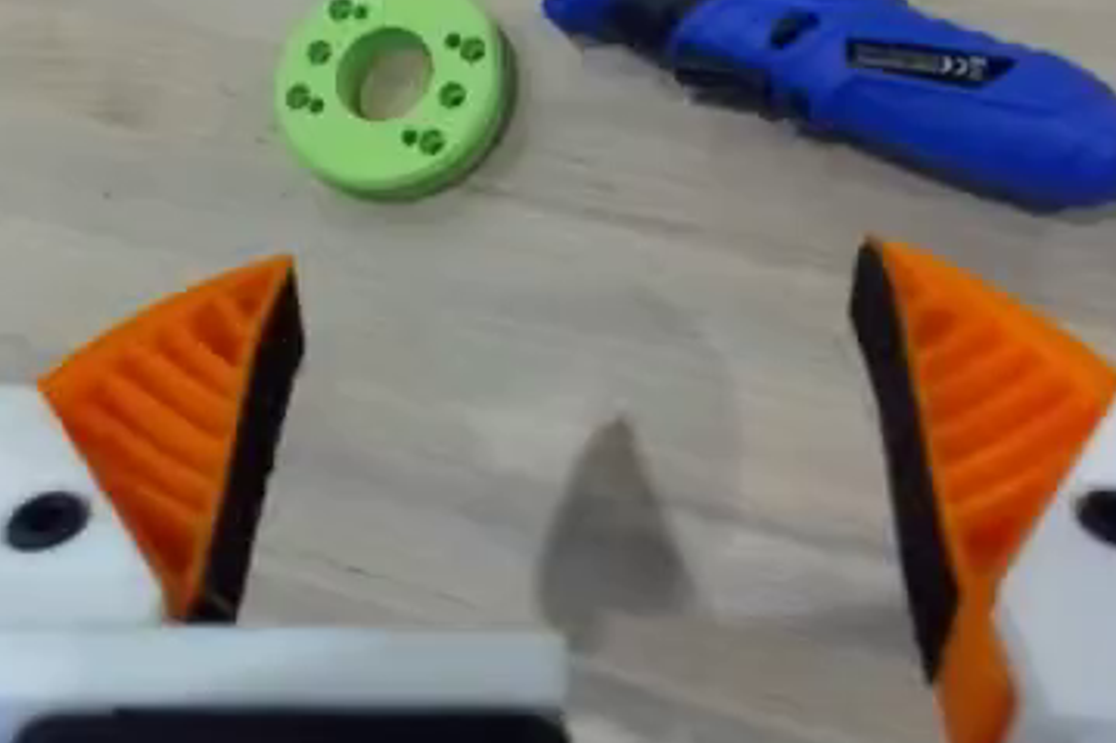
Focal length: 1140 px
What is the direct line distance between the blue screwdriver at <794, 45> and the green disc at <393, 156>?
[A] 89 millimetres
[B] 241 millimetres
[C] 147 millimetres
C
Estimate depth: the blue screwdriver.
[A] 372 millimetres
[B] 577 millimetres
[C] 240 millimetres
A
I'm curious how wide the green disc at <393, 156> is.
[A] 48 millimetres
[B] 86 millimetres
B
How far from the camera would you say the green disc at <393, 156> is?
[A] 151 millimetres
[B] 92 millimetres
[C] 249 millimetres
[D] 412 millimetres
D
